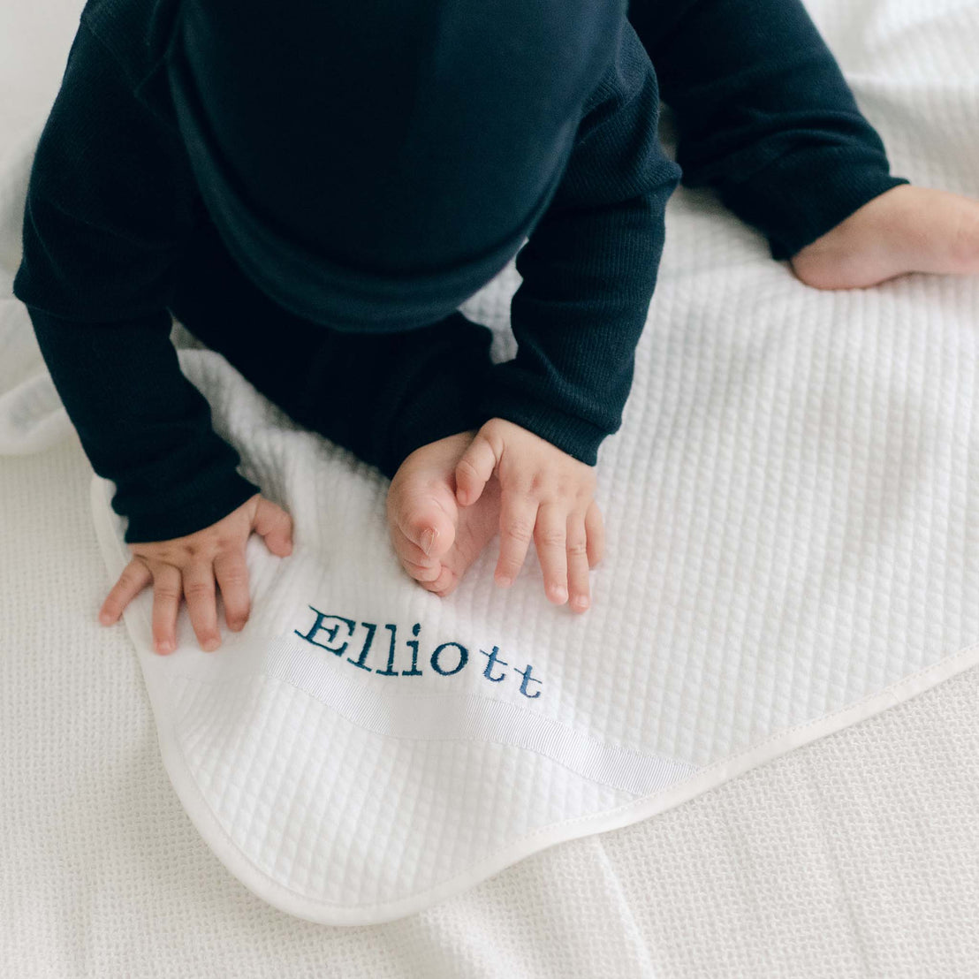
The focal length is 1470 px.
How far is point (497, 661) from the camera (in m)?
0.563
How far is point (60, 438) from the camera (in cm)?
64.0
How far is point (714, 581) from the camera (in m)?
0.578
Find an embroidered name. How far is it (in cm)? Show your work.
Location: (437, 658)
Endpoints: (295, 628), (542, 681)
Size in the image = √((542 − 295)² + (681 − 628)²) = 253 px
Physical size ≈ 9.8 cm
Distance from the camera = focal length × physical size ÷ size in the image = 1470 × 9.8 ÷ 253 = 56.9 cm
